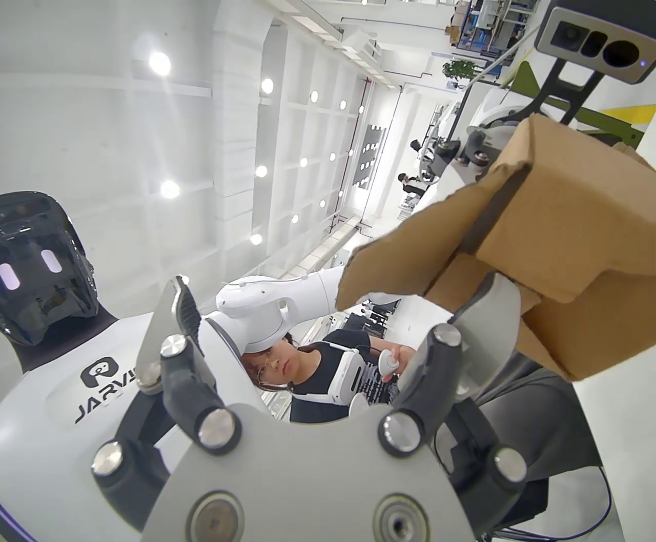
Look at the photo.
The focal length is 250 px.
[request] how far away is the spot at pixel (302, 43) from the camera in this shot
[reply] 397.5 cm.
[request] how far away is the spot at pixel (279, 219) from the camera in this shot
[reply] 506.5 cm.
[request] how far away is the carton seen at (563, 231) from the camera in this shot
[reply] 7.7 cm.
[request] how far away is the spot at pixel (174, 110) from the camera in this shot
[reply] 315.3 cm.
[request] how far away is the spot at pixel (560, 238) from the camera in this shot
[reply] 7.8 cm.
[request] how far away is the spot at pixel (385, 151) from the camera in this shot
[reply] 569.3 cm.
